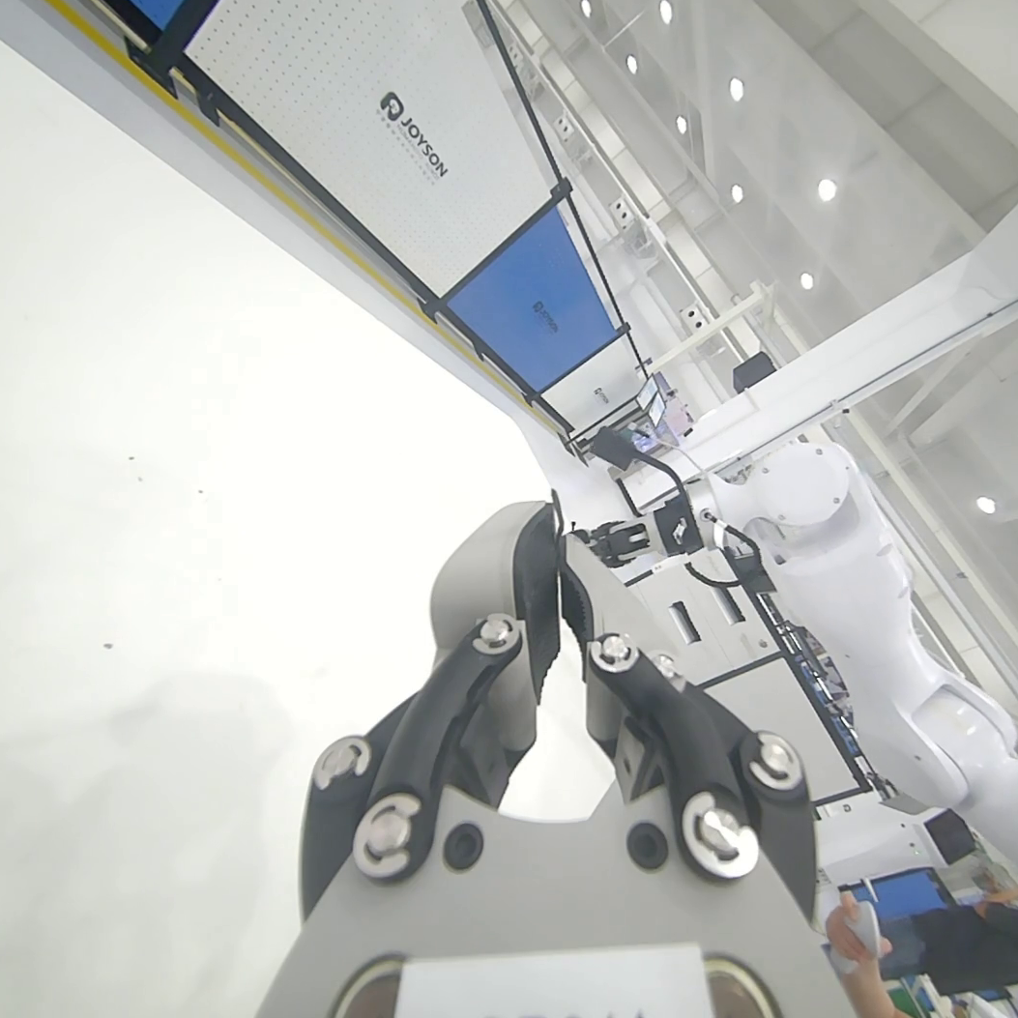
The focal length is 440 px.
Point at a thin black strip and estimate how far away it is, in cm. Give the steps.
Position in the image: (560, 189)
Opposite edges: (444, 304), (569, 183)
Span in pixels = sqrt((569 - 444)^2 + (304 - 183)^2) = 174 px
Physical span: about 86.9 cm
Depth = focal length * physical span / span in pixels = 440 * 86.9 / 174 = 219.7 cm
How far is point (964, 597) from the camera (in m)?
4.433
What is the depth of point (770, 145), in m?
3.854
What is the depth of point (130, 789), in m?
0.145
